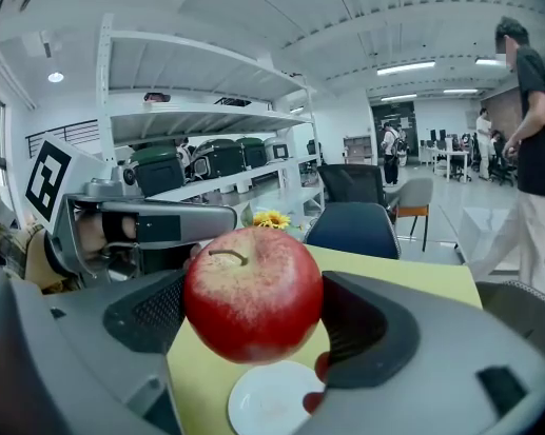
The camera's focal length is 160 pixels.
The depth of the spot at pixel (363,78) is 316.2 centimetres.
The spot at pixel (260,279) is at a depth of 7.3 centimetres.
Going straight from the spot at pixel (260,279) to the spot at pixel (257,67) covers 151.7 centimetres.
